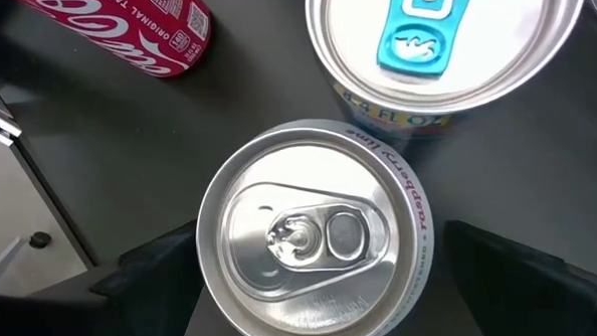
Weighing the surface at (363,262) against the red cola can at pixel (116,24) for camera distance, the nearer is the surface at (363,262).
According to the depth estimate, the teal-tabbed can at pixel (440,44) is 2.7 inches from the camera.
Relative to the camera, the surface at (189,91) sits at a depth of 9.3 inches.
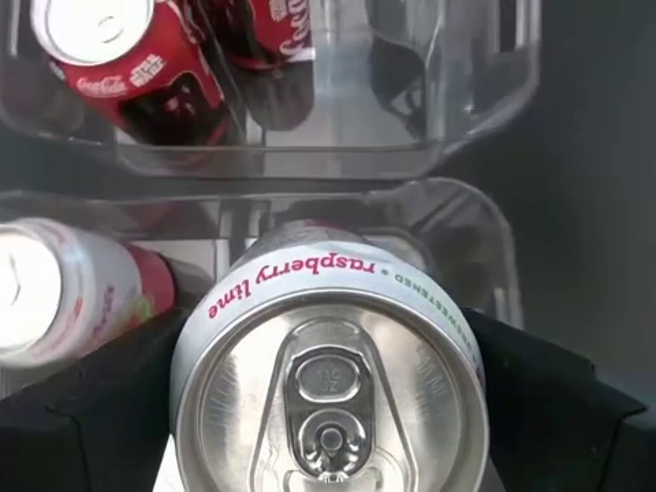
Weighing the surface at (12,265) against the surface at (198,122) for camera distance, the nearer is the surface at (12,265).
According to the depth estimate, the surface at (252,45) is 10.7 inches from the camera.
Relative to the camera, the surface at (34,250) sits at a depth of 6.7 inches.
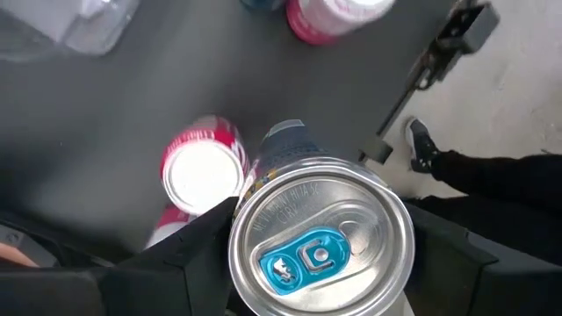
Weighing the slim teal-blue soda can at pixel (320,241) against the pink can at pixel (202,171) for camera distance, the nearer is the slim teal-blue soda can.
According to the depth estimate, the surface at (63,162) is 11.5 inches from the camera.
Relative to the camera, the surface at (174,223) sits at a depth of 10.0 inches.
